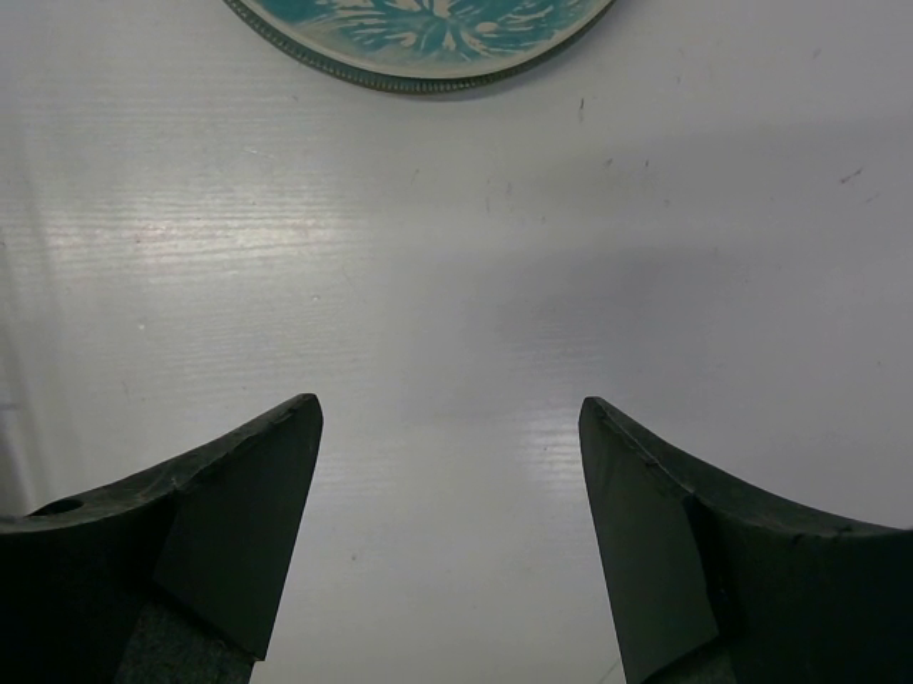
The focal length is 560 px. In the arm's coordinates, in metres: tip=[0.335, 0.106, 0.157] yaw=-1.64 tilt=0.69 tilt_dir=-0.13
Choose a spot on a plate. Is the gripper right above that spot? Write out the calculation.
Plate: pixel (404, 46)
Going straight down, the gripper lands at: (445, 326)
Offset right in the picture ≈ -0.016 m
Offset up in the picture ≈ 0.122 m
Picture right, in the arm's axes = (cos(yaw), sin(yaw)) = (cos(-1.64), sin(-1.64)) = (-0.069, -0.998)
Picture up, in the arm's axes = (-sin(yaw), cos(yaw)) = (0.998, -0.069)
Move = offset right × picture right + offset up × picture up = -0.016 × (-0.069, -0.998) + 0.122 × (0.998, -0.069) = (0.123, 0.008) m
New position = tip + move = (0.335, 0.106) + (0.123, 0.008) = (0.458, 0.114) m
Distance to move = √(0.123² + 0.008²) = 0.123 m
Lined up (within 0.02 m)? 0.123 ≥ 0.02, so no
